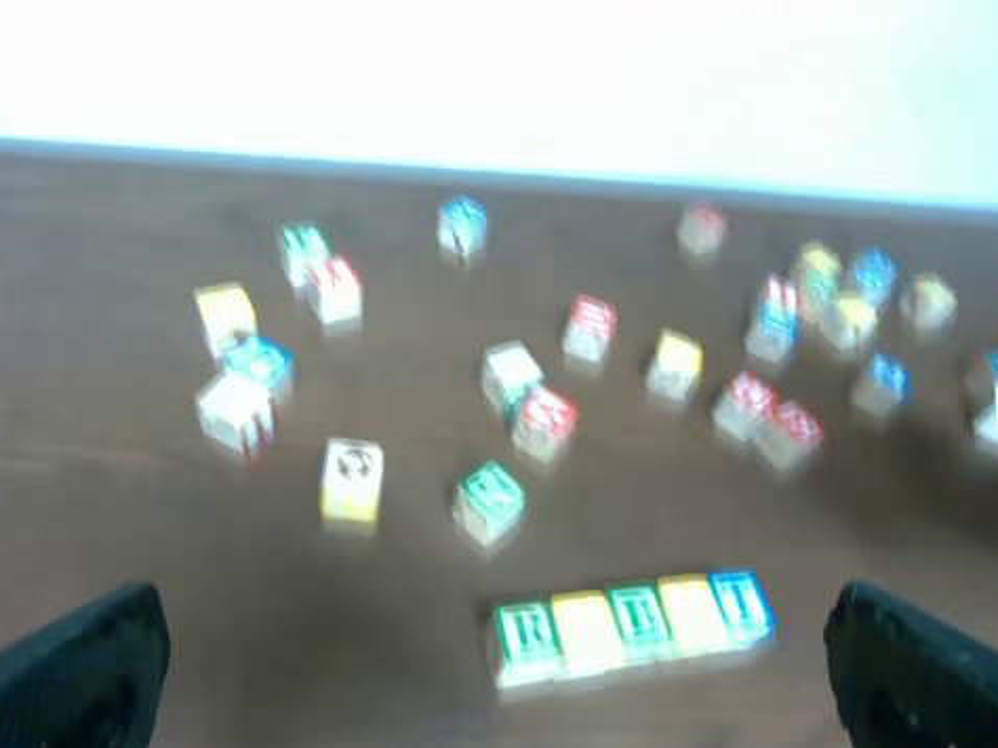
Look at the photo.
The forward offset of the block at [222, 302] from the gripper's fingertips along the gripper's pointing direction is 350mm.
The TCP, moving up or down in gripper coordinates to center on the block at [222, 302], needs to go 78mm down.
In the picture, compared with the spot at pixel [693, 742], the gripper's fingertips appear higher.
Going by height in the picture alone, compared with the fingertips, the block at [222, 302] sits higher.
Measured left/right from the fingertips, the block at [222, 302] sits 174mm left.
